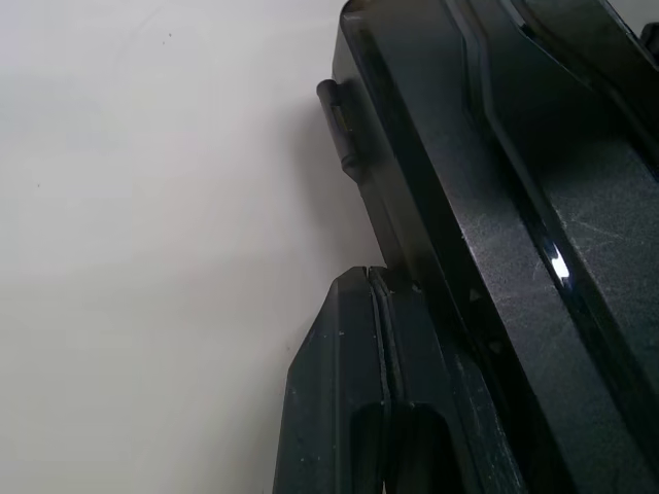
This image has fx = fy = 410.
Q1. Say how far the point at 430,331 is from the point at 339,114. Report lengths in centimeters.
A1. 6.2

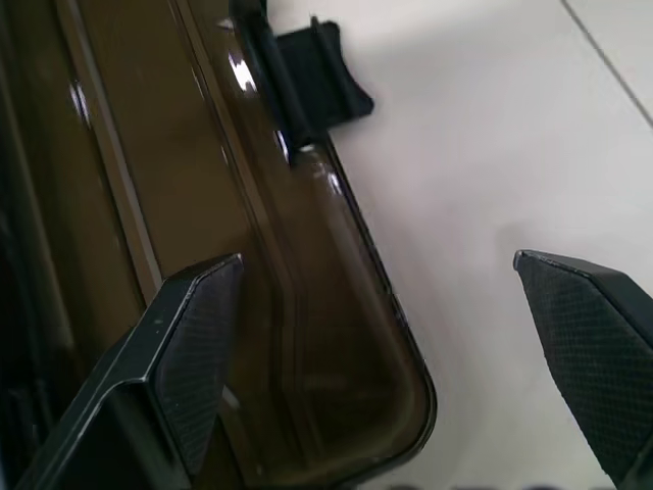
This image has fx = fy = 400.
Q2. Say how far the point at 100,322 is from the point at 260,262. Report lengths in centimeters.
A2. 4.3

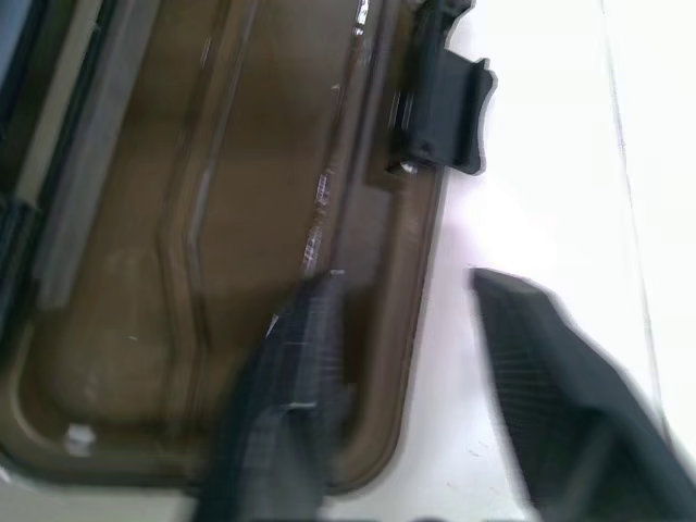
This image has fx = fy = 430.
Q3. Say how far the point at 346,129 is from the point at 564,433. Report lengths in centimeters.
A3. 9.2

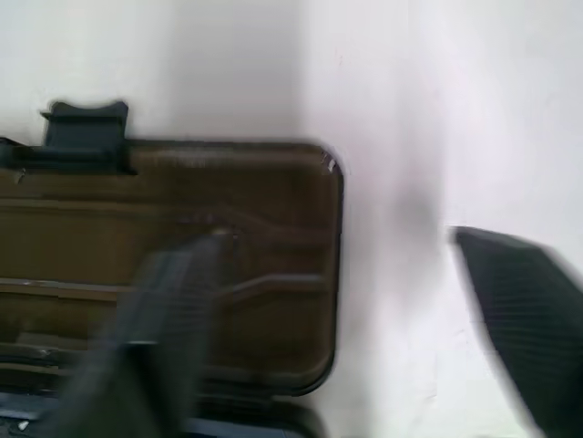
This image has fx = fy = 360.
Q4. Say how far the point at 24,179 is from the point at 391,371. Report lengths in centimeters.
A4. 15.2

